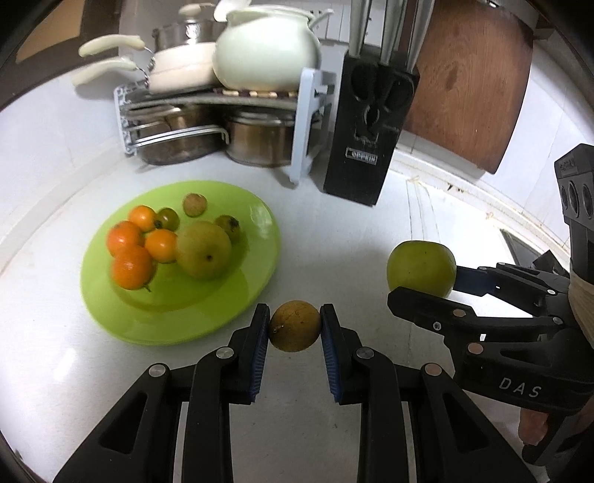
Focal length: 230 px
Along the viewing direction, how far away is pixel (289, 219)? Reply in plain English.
Judging by eye, pixel (289, 219) is 27.5 cm from the camera.

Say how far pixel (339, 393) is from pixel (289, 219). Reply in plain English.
Pixel (339, 393) and pixel (289, 219) are 22.7 cm apart.

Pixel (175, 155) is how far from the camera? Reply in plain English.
The camera is separated from pixel (175, 155) by 34.1 cm.

